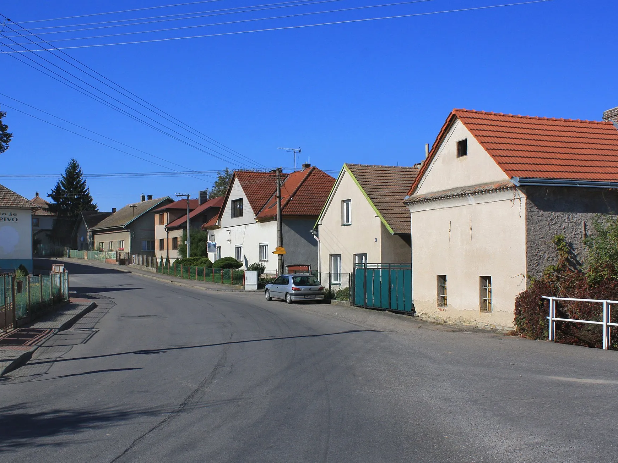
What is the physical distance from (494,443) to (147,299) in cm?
2639

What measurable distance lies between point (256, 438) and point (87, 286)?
35780 millimetres

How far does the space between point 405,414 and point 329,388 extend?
6.21ft

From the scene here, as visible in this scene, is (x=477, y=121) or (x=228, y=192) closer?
(x=477, y=121)

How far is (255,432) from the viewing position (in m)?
6.72

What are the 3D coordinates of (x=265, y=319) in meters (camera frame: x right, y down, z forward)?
(-1.55, 3.13, 20.83)

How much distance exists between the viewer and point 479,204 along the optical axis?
17.9 m

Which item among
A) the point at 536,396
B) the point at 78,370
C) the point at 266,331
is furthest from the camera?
the point at 266,331

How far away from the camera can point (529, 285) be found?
15.8 metres

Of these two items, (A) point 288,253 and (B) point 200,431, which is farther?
(A) point 288,253

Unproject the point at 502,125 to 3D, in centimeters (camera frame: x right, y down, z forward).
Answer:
(636, -348, 1946)

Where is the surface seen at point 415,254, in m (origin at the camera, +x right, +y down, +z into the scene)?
(3.83, 0.85, 21.33)

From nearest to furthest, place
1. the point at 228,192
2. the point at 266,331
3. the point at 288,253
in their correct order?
the point at 266,331
the point at 288,253
the point at 228,192

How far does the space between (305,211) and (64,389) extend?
30.6m

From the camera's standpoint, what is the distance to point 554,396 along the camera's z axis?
8.45 m

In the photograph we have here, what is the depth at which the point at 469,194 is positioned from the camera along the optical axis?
18.3 meters

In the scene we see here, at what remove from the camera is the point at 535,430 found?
22.0 ft

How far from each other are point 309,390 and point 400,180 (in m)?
21.7

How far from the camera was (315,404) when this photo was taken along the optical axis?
8.15 m

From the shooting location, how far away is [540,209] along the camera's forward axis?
53.4 feet

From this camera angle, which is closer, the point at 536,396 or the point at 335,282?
the point at 536,396

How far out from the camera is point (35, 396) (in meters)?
8.91

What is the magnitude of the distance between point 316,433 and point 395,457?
1156 millimetres
